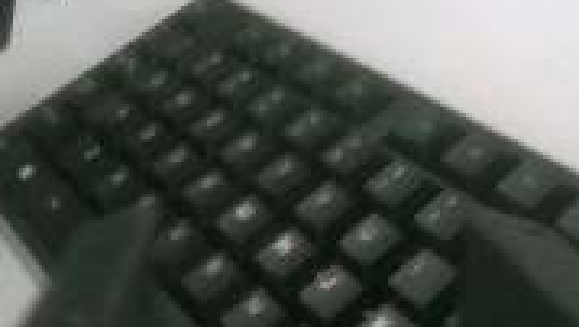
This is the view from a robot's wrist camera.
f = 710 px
How far is the keyboard near 338,247 from where the picture was taken (m)?
0.193 meters from the camera.
What's the length of the vector from the point at 328,192 to the keyboard near 338,247 (m)?
That's roughly 0.019 meters.
Depth ordering question: the point at 308,289 in front of the point at 396,153 relative to the camera? Yes or no?
Yes.
For this image, determine the depth of the point at 137,69. Report lengths in m.
I'd say 0.275 meters.
So is the point at 150,153 further from the camera than 0.1 meters, would you say? Yes or no?
Yes.
How far from the camera would you say the point at 499,173 is (m)?
0.201 meters from the camera.
